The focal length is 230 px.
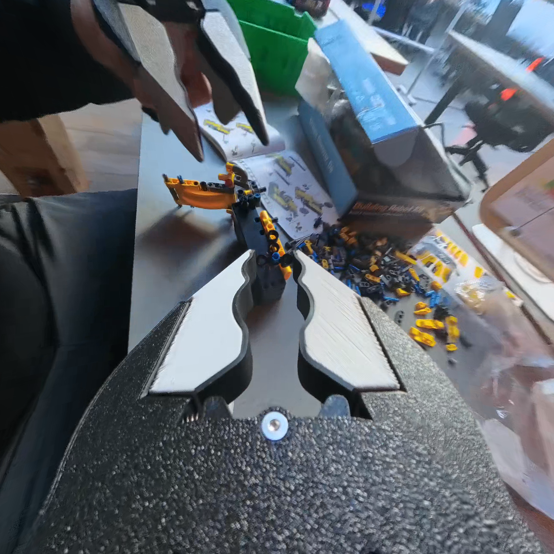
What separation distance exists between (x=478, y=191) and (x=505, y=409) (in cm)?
55.6

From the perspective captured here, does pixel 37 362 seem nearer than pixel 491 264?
Yes

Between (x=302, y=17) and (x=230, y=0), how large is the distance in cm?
17.9

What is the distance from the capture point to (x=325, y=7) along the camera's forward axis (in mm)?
701

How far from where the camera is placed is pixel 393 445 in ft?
0.159

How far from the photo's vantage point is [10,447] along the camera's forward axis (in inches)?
8.48

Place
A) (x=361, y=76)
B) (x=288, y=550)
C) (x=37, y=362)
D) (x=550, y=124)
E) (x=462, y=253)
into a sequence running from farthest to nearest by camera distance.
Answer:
(x=550, y=124), (x=462, y=253), (x=361, y=76), (x=37, y=362), (x=288, y=550)

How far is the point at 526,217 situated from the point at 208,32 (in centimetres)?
48.6

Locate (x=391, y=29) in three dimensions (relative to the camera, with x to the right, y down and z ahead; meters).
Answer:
(1.311, -2.843, 2.671)

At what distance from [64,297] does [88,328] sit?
48 mm

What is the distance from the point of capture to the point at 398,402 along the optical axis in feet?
0.198

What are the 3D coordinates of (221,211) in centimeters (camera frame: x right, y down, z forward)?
(-7.7, -9.2, 32.5)

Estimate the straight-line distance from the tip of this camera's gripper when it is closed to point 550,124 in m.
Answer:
2.322

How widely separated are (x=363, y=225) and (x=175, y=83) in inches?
12.65

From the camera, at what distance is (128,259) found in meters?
0.351

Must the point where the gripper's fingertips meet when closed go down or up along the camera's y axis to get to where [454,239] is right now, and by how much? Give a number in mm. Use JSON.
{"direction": "up", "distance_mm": 58}

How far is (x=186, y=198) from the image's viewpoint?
27.8 centimetres

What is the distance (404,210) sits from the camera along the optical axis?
389mm

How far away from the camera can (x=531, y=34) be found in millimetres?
2885

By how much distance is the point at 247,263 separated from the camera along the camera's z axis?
0.122 meters

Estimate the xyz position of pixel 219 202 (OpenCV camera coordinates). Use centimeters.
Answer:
(-7.1, -9.0, 28.4)

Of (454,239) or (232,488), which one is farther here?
(454,239)

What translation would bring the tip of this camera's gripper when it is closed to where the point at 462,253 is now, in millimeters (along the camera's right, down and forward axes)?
(345, -30, 279)

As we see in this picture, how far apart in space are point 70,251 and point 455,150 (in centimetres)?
288.4

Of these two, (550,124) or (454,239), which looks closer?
(454,239)

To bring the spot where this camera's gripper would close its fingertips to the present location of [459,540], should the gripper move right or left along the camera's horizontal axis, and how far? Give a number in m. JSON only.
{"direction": "right", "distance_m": 0.030}

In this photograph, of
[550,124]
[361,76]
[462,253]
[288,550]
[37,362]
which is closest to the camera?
[288,550]
